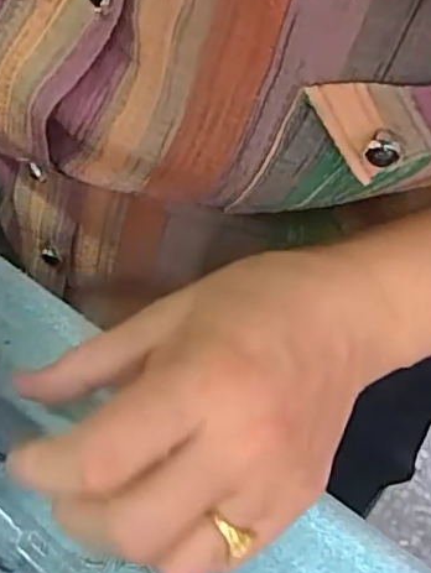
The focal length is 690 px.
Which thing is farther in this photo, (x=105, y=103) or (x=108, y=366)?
(x=108, y=366)

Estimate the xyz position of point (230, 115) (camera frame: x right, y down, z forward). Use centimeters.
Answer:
(0.4, -5.1, 20.5)

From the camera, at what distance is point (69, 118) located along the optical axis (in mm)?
226

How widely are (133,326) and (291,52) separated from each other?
11.0 centimetres

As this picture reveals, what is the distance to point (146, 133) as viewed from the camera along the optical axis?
0.728ft

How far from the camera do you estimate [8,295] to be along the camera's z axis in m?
0.298

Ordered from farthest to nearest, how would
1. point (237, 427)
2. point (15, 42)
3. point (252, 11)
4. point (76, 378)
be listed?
point (76, 378) → point (15, 42) → point (237, 427) → point (252, 11)

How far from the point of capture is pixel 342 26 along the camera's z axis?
177mm

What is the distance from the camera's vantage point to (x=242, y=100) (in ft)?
0.658

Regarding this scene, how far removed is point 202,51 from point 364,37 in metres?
0.045

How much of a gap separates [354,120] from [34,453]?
13.4cm

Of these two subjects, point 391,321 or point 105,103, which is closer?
point 105,103

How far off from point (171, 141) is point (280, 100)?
1.63 inches

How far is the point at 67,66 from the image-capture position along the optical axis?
0.215 metres

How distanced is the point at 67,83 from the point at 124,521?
0.135m

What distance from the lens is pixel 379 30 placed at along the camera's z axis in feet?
0.583

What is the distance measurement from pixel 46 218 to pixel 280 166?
0.491 ft

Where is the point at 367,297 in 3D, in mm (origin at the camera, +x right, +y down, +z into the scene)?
(53, 4, 243)

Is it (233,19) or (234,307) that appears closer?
(233,19)

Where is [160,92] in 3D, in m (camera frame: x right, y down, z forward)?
(-0.017, -0.059, 0.211)

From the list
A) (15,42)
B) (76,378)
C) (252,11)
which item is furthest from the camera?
(76,378)

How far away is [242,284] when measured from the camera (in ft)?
0.776

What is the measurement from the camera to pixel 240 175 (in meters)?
0.220
